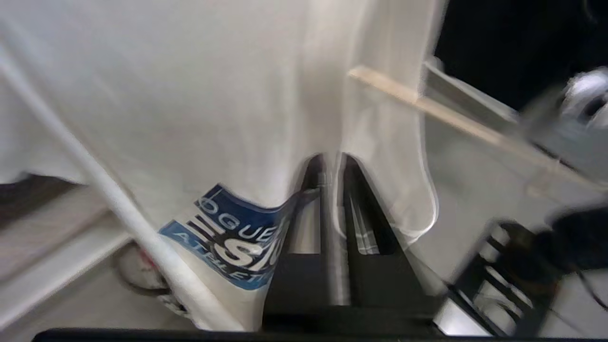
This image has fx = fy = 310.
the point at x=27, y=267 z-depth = 675mm.
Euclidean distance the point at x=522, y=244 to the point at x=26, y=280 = 1065mm.
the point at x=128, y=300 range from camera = 881mm.
